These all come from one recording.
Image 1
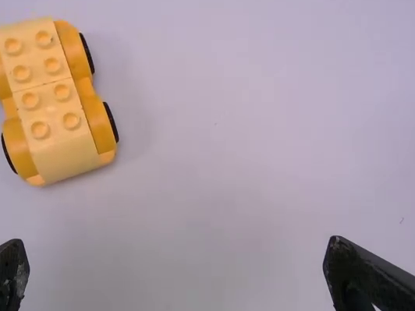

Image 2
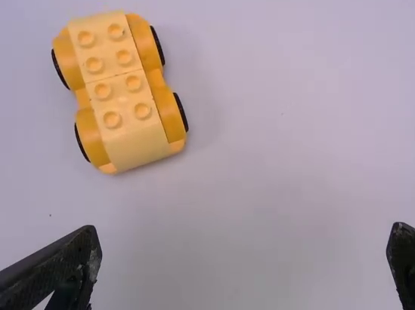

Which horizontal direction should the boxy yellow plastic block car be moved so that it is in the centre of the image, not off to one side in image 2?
right
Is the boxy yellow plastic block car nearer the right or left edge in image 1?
left
